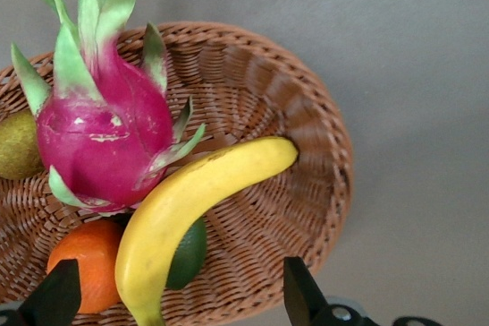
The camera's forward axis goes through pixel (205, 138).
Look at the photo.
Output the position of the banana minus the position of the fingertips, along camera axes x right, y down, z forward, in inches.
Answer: (-0.2, -0.7, 3.0)
